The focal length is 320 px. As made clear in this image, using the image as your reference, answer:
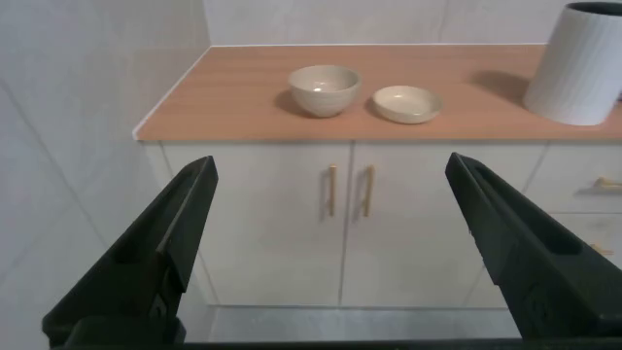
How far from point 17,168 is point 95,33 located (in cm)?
23.5

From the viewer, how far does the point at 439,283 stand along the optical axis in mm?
901

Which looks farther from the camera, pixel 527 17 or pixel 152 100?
pixel 527 17

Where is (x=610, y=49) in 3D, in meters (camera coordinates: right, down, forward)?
(0.496, -0.214, 0.513)

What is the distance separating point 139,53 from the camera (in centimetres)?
57.7

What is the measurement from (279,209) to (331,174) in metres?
0.158

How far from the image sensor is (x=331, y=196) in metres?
0.676

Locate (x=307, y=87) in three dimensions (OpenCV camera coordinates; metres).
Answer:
(-0.006, -0.193, 0.669)

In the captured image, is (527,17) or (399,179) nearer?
(399,179)

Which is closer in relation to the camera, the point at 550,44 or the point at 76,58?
the point at 76,58

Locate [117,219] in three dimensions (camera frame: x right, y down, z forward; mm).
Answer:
(-330, 69, 533)

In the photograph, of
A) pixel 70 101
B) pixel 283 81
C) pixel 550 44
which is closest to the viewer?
pixel 70 101

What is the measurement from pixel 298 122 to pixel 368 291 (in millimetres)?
589

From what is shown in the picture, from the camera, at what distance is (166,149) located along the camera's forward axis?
23.45 inches

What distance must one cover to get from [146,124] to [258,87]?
0.264m

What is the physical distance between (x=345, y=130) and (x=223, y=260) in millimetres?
497

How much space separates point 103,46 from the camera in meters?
0.484

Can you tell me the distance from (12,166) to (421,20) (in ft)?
3.386

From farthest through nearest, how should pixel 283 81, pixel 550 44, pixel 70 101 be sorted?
pixel 283 81, pixel 550 44, pixel 70 101

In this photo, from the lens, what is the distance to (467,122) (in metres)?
0.607

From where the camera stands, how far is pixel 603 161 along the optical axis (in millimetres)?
638

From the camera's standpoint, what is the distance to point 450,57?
922 millimetres

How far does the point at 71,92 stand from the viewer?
1.402ft
